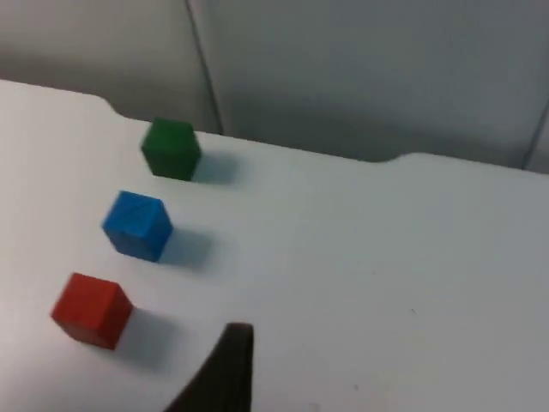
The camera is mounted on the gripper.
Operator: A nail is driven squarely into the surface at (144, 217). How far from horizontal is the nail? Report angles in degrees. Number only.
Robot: 89
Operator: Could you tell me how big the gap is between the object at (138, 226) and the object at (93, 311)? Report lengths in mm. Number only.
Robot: 51
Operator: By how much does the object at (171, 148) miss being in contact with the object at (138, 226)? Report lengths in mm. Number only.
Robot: 61
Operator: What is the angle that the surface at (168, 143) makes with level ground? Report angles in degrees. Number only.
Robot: 1
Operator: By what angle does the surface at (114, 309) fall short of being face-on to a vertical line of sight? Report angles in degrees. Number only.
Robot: 88
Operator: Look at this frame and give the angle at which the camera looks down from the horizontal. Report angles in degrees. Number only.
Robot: 53
